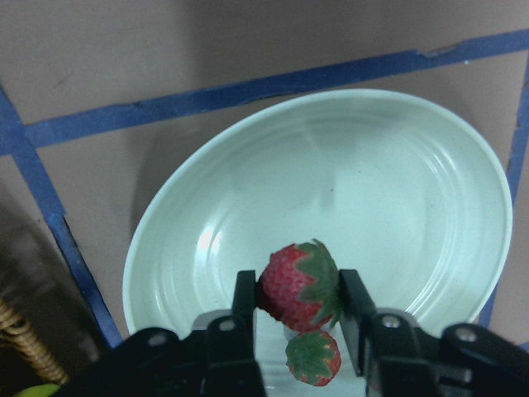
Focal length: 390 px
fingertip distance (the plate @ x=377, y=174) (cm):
7.0
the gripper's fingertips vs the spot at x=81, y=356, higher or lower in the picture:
higher
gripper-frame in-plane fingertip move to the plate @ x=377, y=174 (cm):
3.9 to the right, then 4.3 up
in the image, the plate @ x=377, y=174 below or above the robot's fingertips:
above
